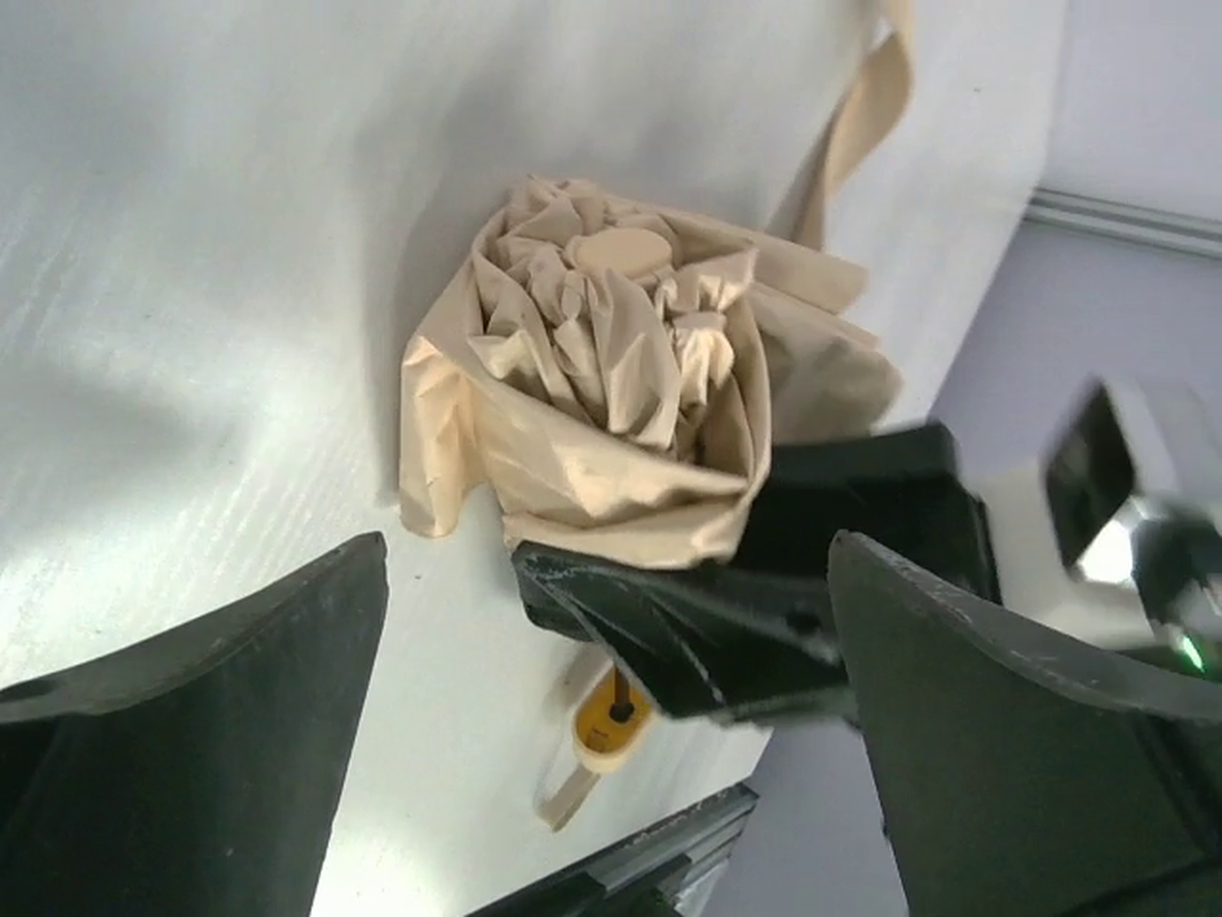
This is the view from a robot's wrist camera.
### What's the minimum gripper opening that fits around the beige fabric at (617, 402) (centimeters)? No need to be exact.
9 centimetres

